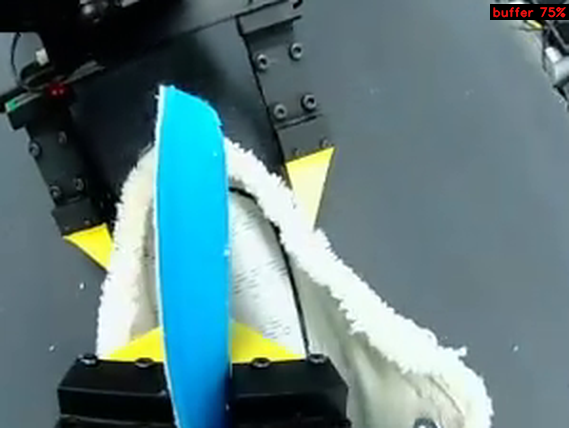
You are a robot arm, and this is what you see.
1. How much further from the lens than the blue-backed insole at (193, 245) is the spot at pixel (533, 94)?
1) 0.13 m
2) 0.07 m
1
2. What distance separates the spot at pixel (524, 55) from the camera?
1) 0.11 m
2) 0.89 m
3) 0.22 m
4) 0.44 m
3
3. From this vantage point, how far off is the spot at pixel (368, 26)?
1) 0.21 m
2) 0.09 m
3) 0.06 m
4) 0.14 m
1
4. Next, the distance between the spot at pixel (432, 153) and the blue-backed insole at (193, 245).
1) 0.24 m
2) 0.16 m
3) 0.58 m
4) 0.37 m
2
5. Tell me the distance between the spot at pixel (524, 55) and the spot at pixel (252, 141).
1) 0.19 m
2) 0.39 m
1
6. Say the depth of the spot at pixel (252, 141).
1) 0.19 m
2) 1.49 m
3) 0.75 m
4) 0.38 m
1
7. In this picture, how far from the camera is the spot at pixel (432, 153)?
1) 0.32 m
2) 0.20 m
2
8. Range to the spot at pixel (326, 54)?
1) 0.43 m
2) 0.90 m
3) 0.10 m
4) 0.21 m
4
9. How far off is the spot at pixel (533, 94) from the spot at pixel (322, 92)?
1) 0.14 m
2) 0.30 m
1
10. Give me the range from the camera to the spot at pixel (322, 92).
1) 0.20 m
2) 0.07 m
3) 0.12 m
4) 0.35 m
1
